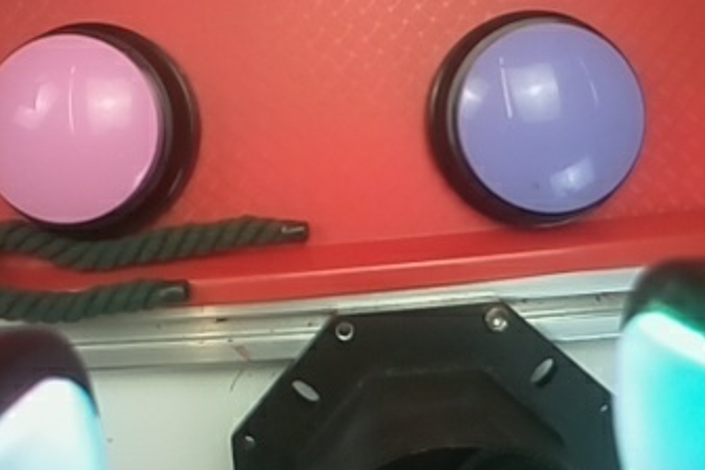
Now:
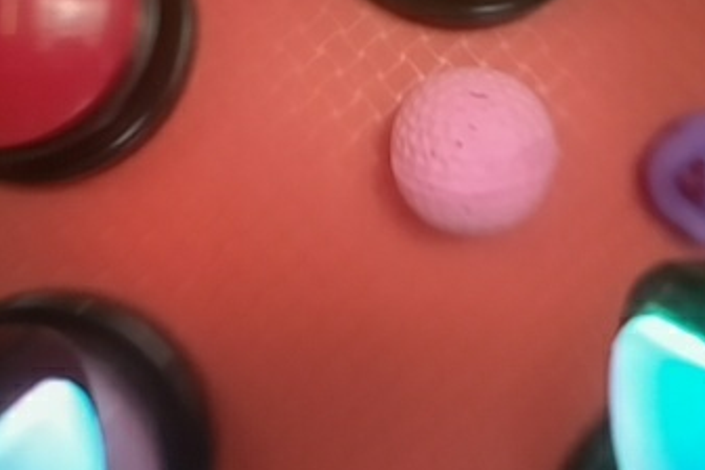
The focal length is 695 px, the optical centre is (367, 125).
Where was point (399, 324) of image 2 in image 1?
[305, 15]
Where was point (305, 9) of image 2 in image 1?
out of view
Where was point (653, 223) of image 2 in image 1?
out of view
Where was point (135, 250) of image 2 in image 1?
out of view
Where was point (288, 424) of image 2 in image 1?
[242, 91]
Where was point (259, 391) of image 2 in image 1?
[220, 72]
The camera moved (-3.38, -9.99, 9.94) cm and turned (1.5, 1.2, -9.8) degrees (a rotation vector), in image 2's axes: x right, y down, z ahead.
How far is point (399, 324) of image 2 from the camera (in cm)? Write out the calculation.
Same point in image 1: (305, 15)
Lens distortion: small
With the camera's turn undone = (305, 15) rotated by (-1.5, -1.2, 9.8) degrees = (309, 23)
Disparity in y = 23 - 324 = -301 px
Pixels from centre = 23 - 125 = -102 px
Depth = (focal length * move down - pixels from centre * move ahead) / disparity = (695 * (-9.99) - (-102) * 9.94) / (-301) = (-6943.05 - (-1013.88)) / (-301) = -5929.17 / (-301) = 19.7 cm
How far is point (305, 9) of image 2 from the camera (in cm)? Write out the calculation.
Same point in image 1: out of view, so can't triangulate
Estimated depth: about 20.3 cm
